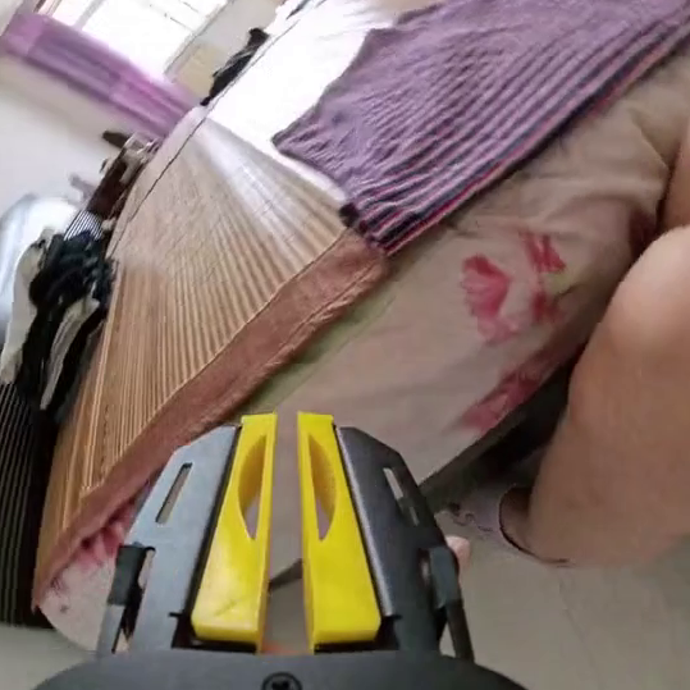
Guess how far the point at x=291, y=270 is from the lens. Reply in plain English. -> It's roughly 30.2 centimeters from the lens.
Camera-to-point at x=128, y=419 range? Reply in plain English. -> Looks like 38.5 centimeters.
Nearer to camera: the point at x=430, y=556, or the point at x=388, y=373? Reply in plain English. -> Looks like the point at x=430, y=556.
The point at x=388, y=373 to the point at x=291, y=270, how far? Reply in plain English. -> Close to 12.5 centimeters.
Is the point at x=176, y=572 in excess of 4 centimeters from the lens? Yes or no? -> yes
